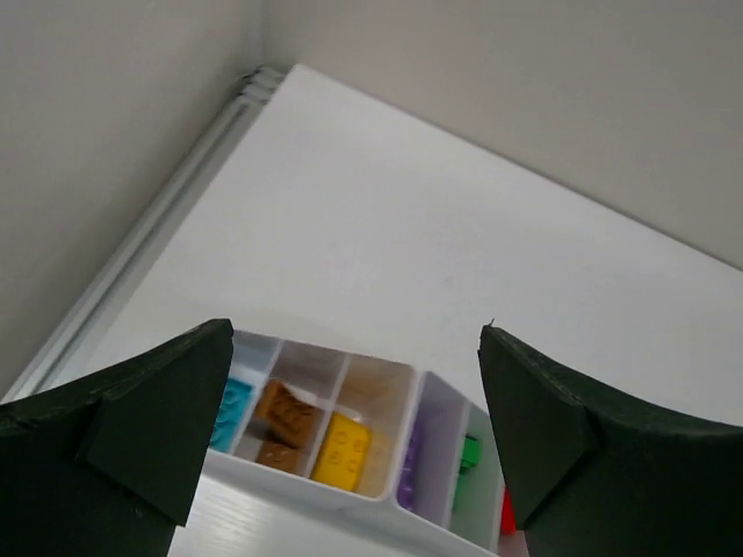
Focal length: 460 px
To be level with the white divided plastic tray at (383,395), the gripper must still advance 0.081 metres.
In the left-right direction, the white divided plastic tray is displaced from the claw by 0.015 metres right.
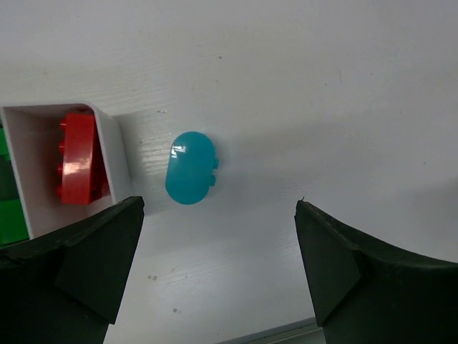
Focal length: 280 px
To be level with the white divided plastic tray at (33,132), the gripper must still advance 0.055 metres.
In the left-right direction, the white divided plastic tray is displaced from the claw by 0.124 metres left.
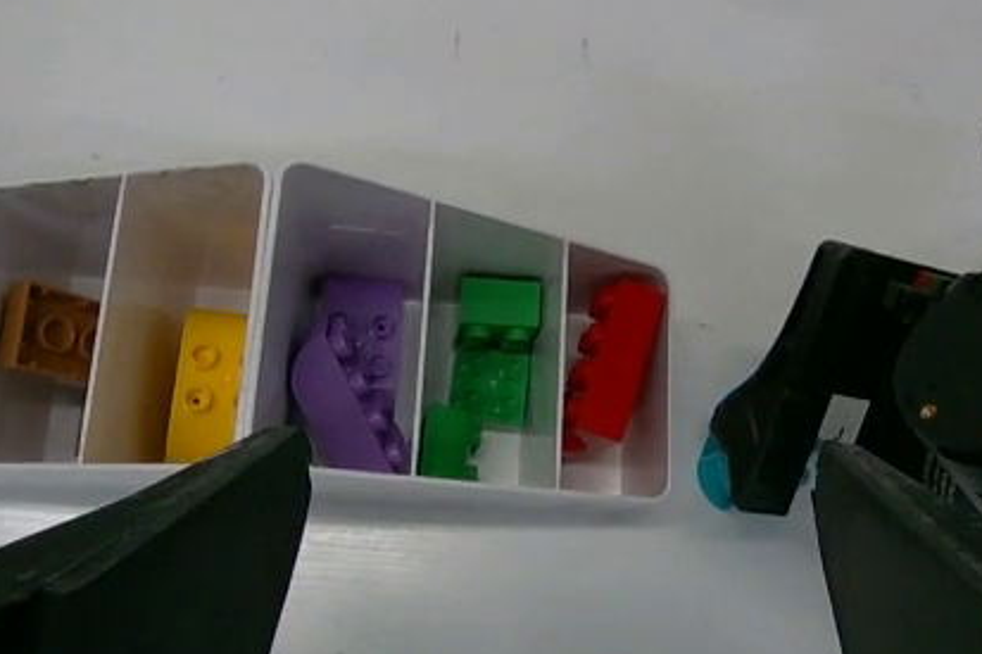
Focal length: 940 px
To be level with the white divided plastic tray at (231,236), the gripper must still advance 0.170 metres.
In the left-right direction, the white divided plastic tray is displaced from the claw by 0.130 metres left.
